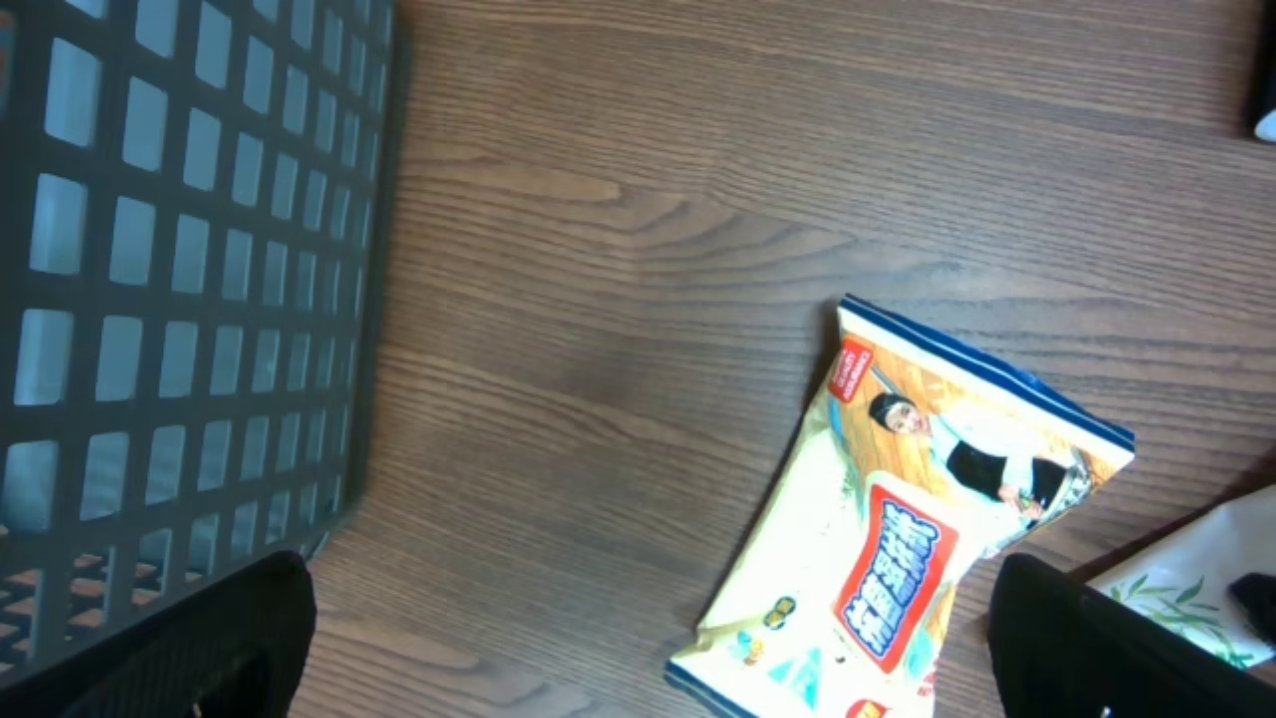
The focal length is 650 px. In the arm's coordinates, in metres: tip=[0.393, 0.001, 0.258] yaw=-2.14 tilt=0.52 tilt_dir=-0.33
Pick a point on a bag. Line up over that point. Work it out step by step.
Bag: pixel (946, 455)
Spot straight below the gripper: (701, 443)
Gap right in the picture ~ 0.109 m
Gap up in the picture ~ 0.002 m
Picture right, in the arm's axes = (cos(yaw), sin(yaw)) = (cos(-2.14), sin(-2.14)) = (-0.539, -0.842)
Picture up, in the arm's axes = (-sin(yaw), cos(yaw)) = (0.842, -0.539)
Move = gap right * picture right + gap up * picture up = 0.109 * (-0.539, -0.842) + 0.002 * (0.842, -0.539) = (-0.057, -0.093) m
New position = tip + move = (0.393, 0.001) + (-0.057, -0.093) = (0.336, -0.092) m
Length of the move = sqrt((-0.057)**2 + (-0.093)**2) = 0.109 m
Lined up before moving (within 0.02 m)? 0.109 >= 0.02, so no
